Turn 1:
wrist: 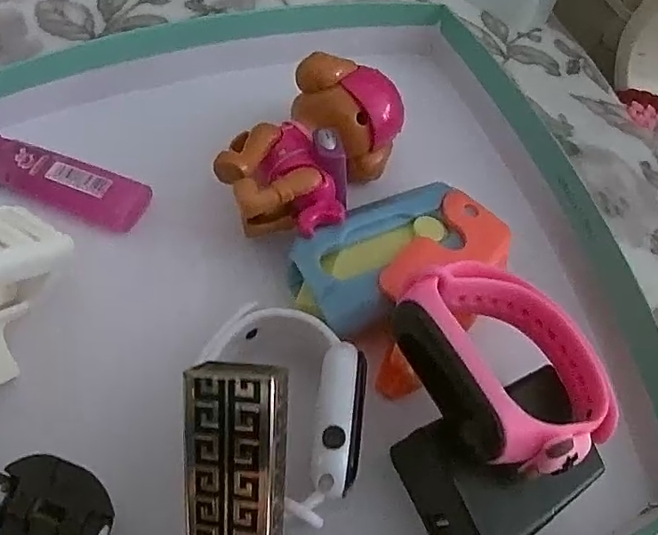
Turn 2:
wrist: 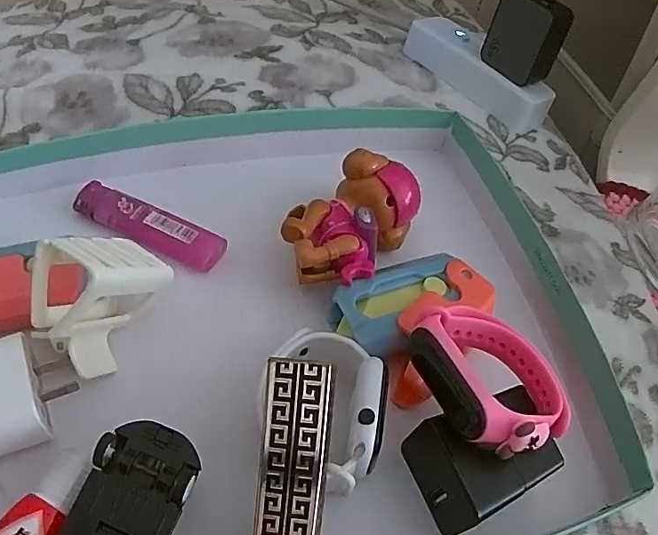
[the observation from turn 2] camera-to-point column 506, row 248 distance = 28.9 centimetres
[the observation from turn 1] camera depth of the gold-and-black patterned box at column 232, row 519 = 10.9 centimetres
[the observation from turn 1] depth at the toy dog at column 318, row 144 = 17.1 centimetres
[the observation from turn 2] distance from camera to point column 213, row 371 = 21.6 centimetres
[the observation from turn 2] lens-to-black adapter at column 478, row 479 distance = 17.7 centimetres
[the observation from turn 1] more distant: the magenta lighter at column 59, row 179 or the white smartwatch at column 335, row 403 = the magenta lighter
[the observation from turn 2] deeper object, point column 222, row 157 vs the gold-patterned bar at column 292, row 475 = point column 222, row 157
